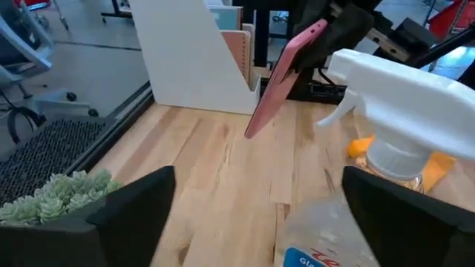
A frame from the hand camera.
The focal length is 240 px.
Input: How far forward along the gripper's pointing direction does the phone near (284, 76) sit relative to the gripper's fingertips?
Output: 13.7 centimetres
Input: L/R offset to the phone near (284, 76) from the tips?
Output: right 3.2 centimetres
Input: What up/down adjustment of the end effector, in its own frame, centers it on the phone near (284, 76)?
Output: up 3.0 centimetres
